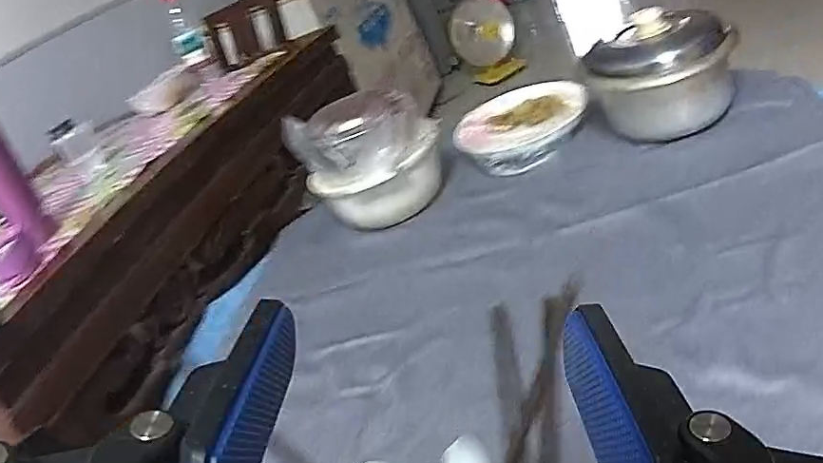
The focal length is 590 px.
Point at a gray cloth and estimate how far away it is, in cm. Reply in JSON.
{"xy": [757, 258], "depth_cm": 44.2}
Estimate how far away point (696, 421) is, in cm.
8.0
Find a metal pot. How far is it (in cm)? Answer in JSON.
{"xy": [662, 82], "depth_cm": 61.9}
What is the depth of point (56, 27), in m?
1.628
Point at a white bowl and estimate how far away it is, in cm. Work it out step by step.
Location: (377, 202)
Endpoints: (330, 210), (441, 157)
Apparent span = sqrt((441 - 330)^2 + (210 - 157)^2) = 123 px
Actual span: about 16.2 cm
Depth = focal length * actual span / apparent span = 590 * 16.2 / 123 = 77.7 cm
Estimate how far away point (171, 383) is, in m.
0.628
